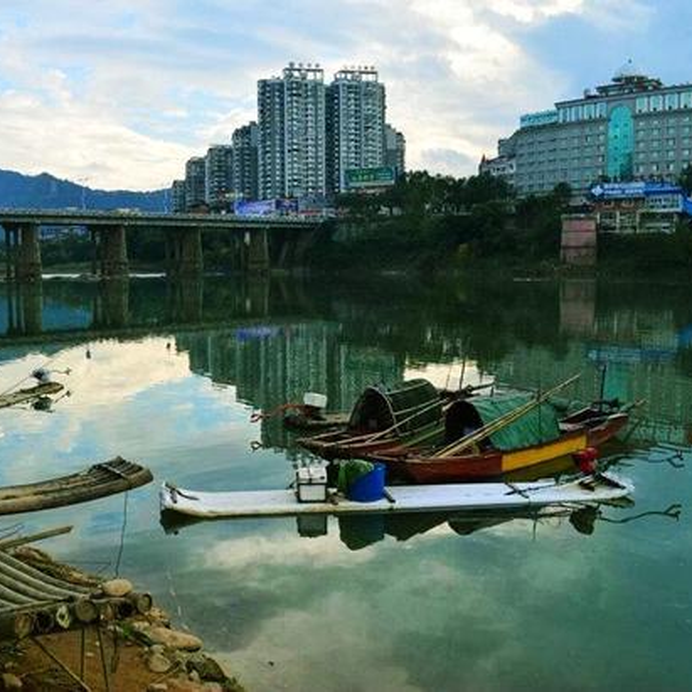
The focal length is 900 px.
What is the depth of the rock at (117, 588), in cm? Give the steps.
Edge pixels: (101, 590), (132, 584)
True size: about 34.7 cm
Apparent size = sqrt((132 - 101)^2 + (590 - 584)^2) = 32 px
Distance = focal length * true size / apparent size = 900 * 34.7 / 32 = 975.9 cm
